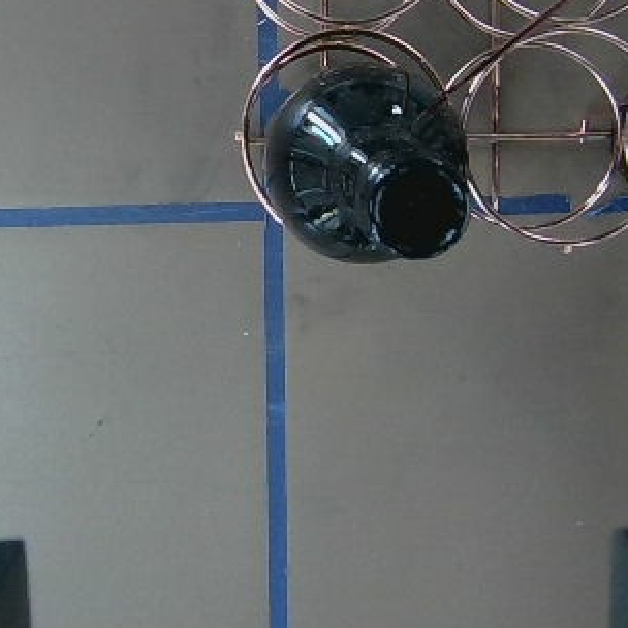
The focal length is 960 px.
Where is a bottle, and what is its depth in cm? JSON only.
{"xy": [391, 201], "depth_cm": 23.9}
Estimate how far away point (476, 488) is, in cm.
50.1
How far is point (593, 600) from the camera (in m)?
0.50
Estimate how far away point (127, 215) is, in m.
0.49
